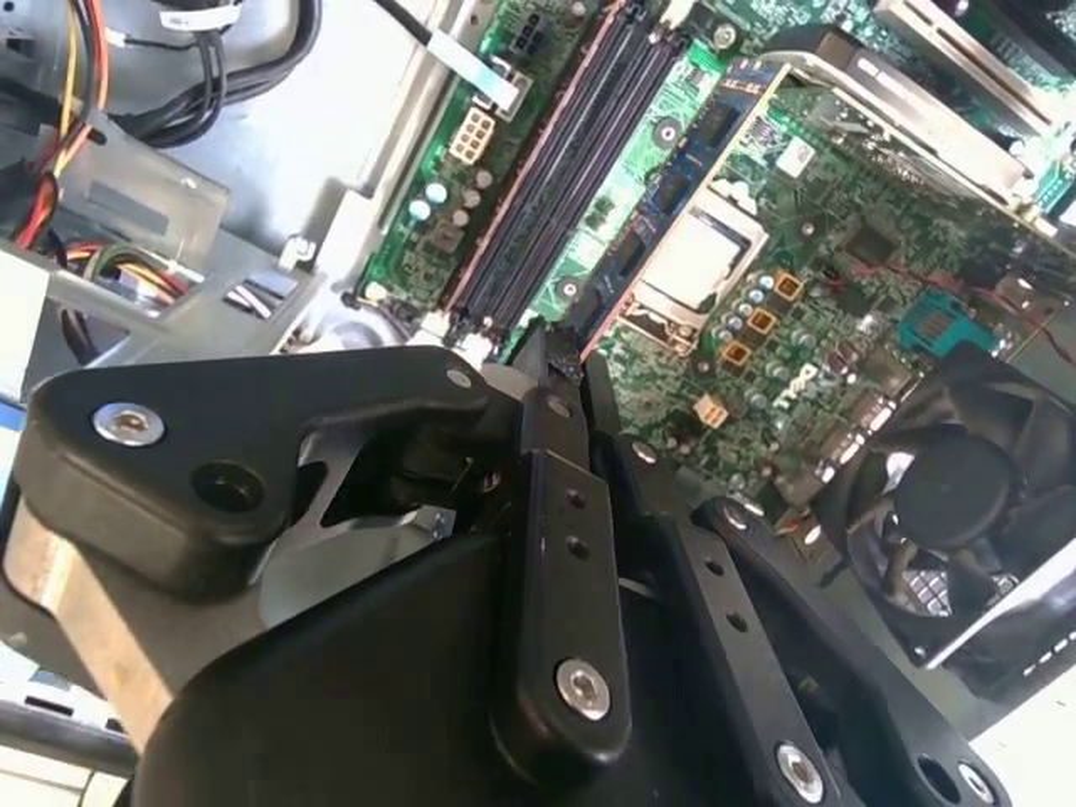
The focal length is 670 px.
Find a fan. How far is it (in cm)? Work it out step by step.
Position in the image: (959, 505)
Opposite edges: (856, 576), (1063, 404)
Size in the image = sqrt((1063 - 856)**2 + (576 - 404)**2) = 269 px
Actual size ~ 9.2 cm
Depth = focal length * actual size / size in the image = 670 * 9.2 / 269 = 22.9 cm
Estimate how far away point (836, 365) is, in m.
0.317
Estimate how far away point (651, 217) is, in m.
0.163
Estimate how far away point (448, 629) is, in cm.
7.1
